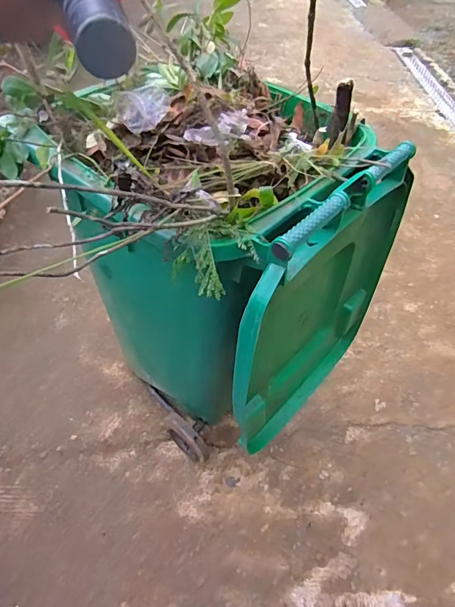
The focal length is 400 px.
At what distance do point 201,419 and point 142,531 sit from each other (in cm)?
37.4

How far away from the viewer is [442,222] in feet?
7.317

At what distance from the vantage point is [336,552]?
1225 mm

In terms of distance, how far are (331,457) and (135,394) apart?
2.411 ft

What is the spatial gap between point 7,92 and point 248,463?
4.047 feet

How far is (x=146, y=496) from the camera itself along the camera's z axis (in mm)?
1286

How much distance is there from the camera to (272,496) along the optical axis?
1314mm

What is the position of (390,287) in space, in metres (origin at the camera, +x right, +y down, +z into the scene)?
(0.784, -0.074, 1.928)

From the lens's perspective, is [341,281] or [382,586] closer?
[341,281]

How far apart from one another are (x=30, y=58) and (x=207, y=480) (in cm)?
123.5

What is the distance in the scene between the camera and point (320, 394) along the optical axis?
155.4 cm

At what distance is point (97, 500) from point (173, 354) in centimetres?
55.6

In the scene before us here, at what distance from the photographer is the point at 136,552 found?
1193 mm

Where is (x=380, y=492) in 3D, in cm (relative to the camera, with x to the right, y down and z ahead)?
(51.1, 63.1, 134.3)

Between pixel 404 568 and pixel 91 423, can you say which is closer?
pixel 404 568

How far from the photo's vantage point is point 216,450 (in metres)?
1.387

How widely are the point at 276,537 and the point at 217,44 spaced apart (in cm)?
141.1

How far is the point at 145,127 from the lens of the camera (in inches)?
28.31

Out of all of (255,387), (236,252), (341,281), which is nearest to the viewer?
(236,252)

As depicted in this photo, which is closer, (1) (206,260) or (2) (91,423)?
(1) (206,260)

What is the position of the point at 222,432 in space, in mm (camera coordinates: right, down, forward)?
(-18, 458, 1424)

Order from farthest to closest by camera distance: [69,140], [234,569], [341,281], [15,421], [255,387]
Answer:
[15,421] → [234,569] → [341,281] → [255,387] → [69,140]

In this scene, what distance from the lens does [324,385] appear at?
158.7cm
